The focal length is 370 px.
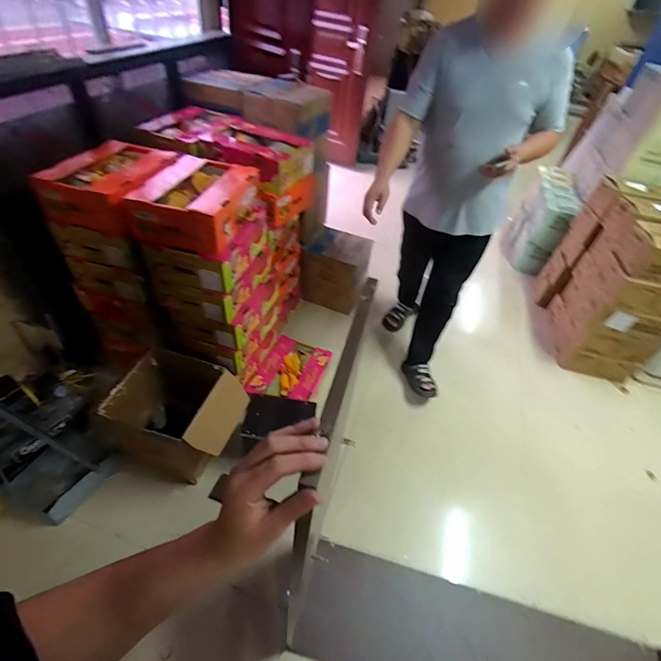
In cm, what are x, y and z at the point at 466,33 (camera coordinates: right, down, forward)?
(45.8, -100.5, 125.9)

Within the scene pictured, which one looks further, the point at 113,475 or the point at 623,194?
the point at 623,194

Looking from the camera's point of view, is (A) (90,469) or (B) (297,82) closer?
(A) (90,469)

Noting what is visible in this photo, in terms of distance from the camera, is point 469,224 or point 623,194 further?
point 623,194

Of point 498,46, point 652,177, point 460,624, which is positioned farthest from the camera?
point 652,177

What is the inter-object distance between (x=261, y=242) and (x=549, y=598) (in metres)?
2.23

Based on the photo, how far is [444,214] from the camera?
60.20 inches

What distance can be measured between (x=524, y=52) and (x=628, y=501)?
2.04 metres

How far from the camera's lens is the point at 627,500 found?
184.3 centimetres

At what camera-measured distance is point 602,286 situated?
1.85 m

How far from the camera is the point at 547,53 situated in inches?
46.29

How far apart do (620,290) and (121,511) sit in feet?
7.73

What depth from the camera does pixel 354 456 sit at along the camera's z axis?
6.676ft

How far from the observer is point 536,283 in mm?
2480

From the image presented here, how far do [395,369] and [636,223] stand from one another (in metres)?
1.36

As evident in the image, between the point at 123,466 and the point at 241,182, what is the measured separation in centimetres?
117.2

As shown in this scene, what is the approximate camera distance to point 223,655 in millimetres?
1135

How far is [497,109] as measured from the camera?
1291 millimetres

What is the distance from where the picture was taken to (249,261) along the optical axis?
4.500 ft

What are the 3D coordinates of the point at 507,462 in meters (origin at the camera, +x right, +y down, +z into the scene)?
(0.980, 0.733, 2.065)

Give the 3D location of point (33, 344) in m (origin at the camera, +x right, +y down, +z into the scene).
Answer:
(-1.255, 0.060, 1.576)

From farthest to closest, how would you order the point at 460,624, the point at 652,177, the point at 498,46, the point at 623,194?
the point at 652,177, the point at 623,194, the point at 498,46, the point at 460,624

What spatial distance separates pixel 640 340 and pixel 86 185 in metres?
2.51
